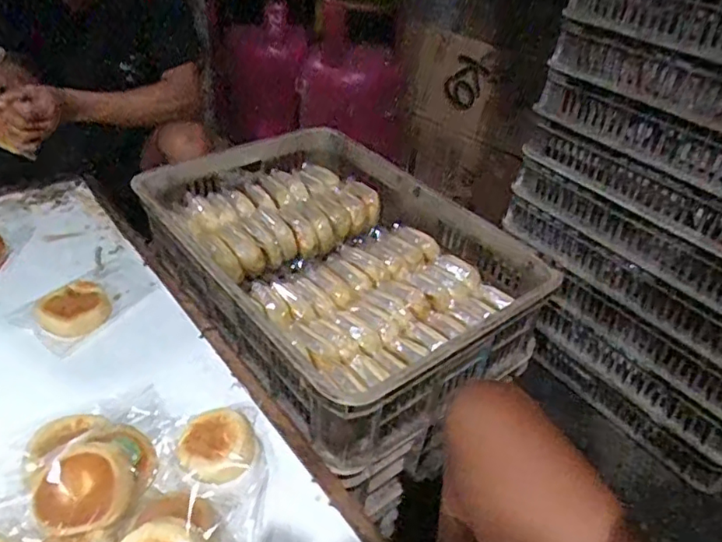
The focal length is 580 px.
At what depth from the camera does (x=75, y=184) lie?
122.2 cm

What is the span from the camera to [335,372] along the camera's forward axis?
28.54 inches

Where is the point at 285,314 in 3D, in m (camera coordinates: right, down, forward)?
(-0.107, 0.062, 0.821)

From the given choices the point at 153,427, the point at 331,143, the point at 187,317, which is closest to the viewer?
the point at 153,427

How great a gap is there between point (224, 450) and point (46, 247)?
61.2cm

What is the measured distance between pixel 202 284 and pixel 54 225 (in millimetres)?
379

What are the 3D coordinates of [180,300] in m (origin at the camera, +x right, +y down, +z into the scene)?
(-0.291, 0.048, 0.927)

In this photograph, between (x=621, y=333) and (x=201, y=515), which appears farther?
(x=621, y=333)

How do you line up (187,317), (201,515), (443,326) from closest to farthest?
(201,515)
(443,326)
(187,317)

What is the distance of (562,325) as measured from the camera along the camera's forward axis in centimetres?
111.9

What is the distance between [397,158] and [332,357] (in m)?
1.222

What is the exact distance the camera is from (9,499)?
0.622 metres

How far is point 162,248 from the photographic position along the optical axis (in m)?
1.009

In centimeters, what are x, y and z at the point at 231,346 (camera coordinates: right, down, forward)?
(-18.9, 10.9, 83.9)

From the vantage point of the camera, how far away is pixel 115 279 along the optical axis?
958mm

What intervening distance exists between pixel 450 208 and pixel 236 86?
53.7 cm

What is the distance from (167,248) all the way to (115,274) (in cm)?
9.7

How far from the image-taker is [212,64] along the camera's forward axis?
3.924 feet

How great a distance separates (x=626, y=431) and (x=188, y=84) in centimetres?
107.9

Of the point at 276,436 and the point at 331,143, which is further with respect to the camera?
the point at 331,143

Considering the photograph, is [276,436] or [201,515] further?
[276,436]

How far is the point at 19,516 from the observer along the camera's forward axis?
1.994ft

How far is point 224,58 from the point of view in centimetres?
116.9
